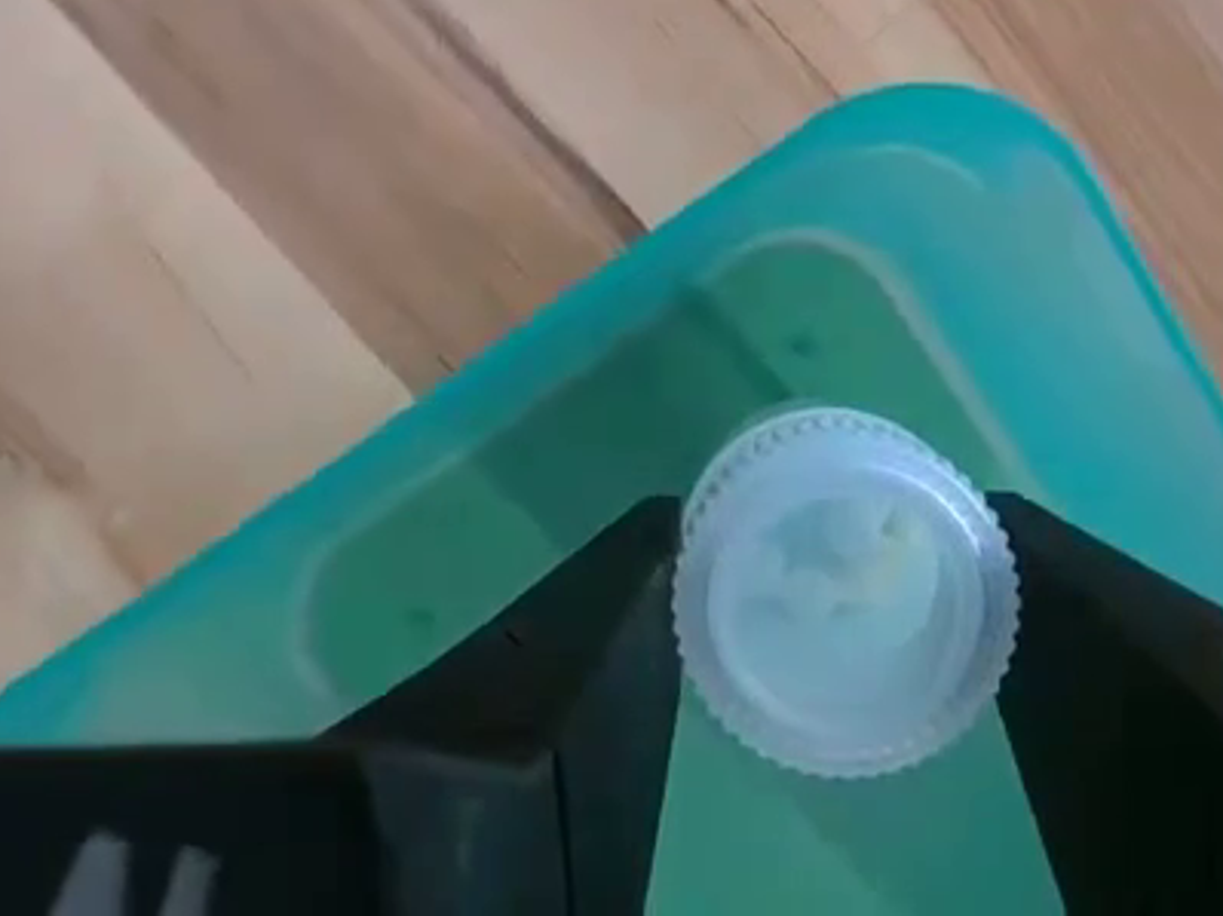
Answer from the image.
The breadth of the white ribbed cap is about 3.1 cm.
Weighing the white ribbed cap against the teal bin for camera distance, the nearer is the white ribbed cap.
